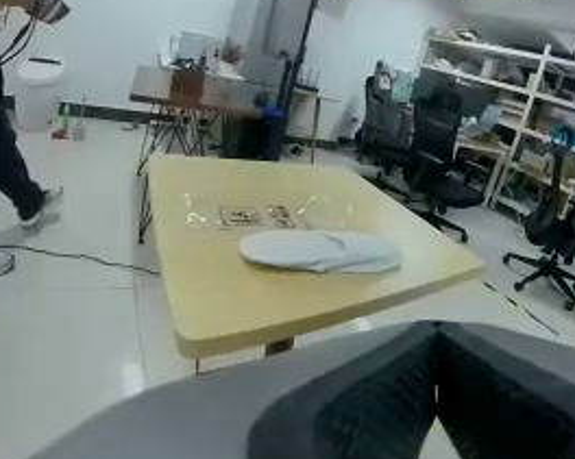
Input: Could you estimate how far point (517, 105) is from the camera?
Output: 2.84 meters
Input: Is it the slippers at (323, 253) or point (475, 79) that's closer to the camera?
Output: the slippers at (323, 253)
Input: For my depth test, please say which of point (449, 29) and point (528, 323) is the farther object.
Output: point (449, 29)
